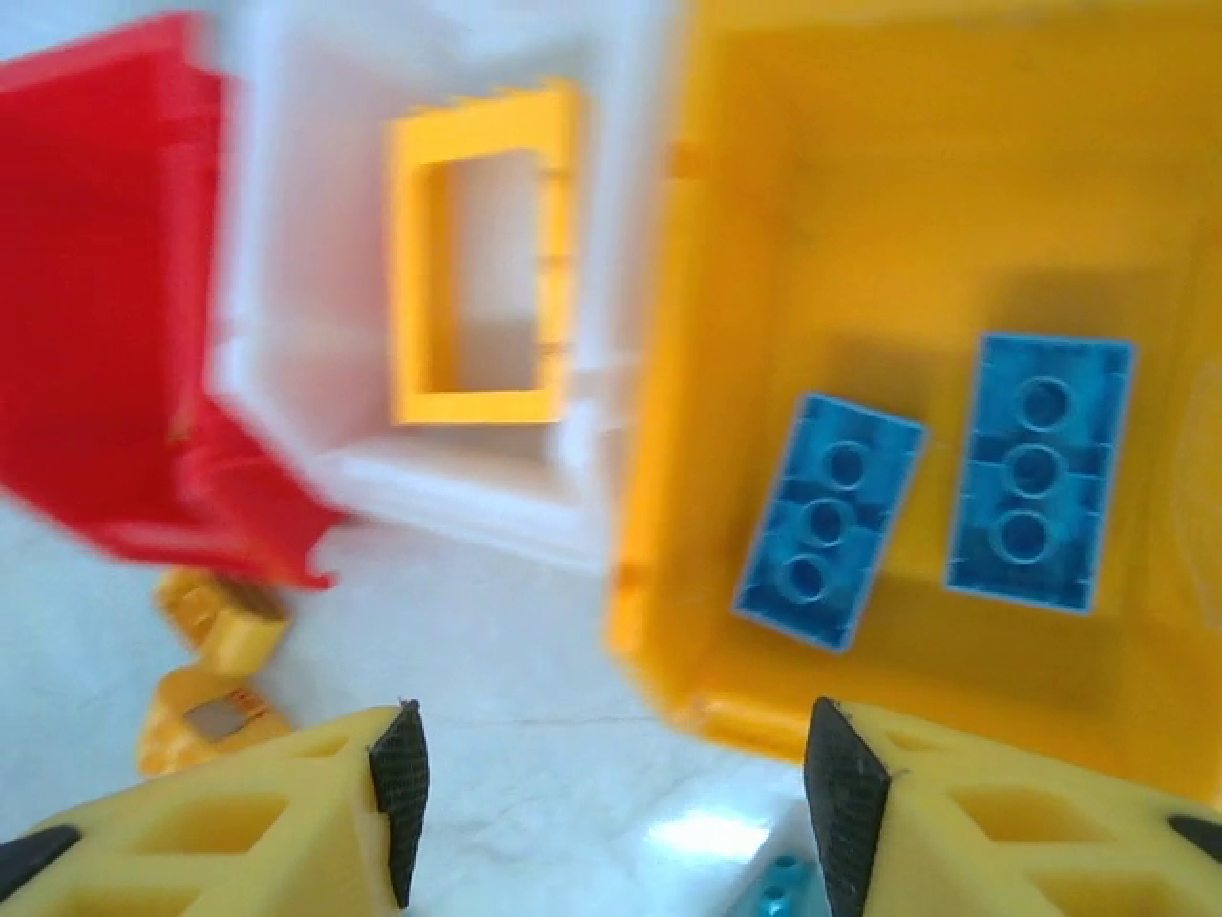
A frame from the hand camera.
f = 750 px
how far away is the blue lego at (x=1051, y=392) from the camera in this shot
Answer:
Its depth is about 17.8 centimeters.
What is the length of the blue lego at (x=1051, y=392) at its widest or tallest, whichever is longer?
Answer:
Around 6.4 centimeters long.
